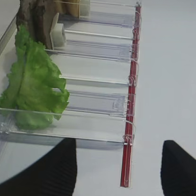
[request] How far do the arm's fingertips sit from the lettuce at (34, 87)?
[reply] 21.3 cm
